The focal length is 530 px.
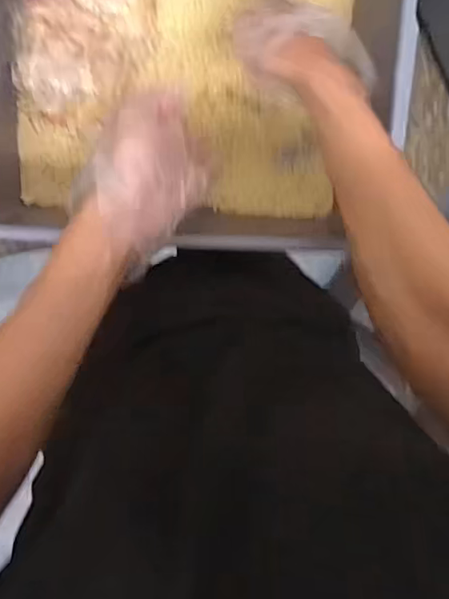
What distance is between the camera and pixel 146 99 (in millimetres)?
390

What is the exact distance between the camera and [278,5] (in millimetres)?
445

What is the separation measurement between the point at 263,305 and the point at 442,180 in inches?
10.40

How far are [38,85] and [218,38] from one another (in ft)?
0.606

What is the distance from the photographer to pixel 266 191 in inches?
23.35

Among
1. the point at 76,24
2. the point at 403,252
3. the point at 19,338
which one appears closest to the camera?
the point at 19,338

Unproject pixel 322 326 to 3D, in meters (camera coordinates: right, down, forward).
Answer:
(0.097, 0.026, 0.551)

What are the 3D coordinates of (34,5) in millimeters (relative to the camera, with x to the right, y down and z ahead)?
(-178, -275, 463)

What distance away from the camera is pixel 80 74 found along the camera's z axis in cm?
48.9

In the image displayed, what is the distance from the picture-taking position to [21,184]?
21.57 inches

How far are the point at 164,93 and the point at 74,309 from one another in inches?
7.08

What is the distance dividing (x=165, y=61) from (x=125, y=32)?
47 mm

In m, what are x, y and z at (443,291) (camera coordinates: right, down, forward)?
(0.156, -0.007, 0.397)

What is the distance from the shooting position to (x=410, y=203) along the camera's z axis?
0.405 metres

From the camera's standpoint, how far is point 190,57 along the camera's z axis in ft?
1.668

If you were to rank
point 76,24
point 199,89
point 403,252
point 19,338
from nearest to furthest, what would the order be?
1. point 19,338
2. point 403,252
3. point 76,24
4. point 199,89

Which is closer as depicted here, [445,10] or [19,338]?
[19,338]

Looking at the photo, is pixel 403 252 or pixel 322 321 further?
pixel 322 321

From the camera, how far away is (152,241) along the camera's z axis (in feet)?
1.279

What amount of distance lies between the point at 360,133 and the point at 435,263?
112 mm

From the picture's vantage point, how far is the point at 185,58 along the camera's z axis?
0.508m

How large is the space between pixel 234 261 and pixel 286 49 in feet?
0.706

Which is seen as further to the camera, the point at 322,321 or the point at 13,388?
the point at 322,321
